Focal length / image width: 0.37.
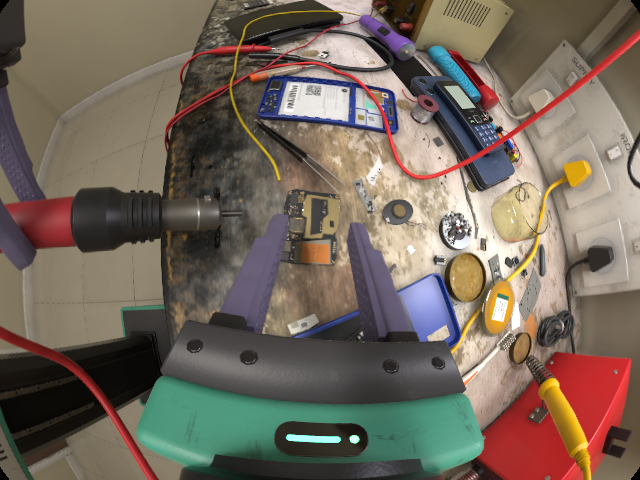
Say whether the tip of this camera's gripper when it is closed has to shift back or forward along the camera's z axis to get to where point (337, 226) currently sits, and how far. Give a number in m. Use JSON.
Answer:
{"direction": "forward", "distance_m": 0.035}

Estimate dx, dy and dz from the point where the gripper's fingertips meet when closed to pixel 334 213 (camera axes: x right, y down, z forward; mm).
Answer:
(14, -15, 38)

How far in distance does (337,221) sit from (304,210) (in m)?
0.030

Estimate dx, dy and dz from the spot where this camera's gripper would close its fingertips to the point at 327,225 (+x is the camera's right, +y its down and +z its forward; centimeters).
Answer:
(0.8, -0.4, 3.5)

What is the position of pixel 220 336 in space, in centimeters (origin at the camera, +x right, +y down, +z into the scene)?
(-2.7, 2.6, 5.7)

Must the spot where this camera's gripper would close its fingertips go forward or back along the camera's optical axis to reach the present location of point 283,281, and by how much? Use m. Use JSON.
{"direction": "forward", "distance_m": 0.025}

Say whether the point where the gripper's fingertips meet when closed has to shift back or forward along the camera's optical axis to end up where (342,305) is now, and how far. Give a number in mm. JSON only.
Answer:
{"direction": "forward", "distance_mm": 24}

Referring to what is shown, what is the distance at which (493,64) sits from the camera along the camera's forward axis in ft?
0.972

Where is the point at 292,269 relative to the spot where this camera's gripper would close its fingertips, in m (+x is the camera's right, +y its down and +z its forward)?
(-0.022, 0.033, 0.028)

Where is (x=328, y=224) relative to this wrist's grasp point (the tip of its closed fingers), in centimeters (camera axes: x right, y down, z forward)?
(0.9, -0.5, 3.5)

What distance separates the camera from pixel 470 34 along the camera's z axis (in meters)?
0.227

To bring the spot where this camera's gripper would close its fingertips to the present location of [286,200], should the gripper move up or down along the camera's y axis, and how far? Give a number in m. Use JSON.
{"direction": "up", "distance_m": 0.027}

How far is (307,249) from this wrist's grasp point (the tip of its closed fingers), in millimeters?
35

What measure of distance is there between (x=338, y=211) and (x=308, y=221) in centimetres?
2.8

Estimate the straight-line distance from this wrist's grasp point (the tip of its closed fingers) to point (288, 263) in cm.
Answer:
4.7

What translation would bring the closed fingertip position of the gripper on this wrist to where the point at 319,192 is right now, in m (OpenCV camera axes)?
(0.001, -0.035, 0.043)

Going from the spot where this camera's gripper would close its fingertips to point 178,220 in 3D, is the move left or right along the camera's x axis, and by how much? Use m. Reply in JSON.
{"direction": "left", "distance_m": 0.085}

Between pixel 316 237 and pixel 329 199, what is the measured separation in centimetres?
3.7

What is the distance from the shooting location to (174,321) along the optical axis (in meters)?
0.178

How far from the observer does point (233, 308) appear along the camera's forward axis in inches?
3.12
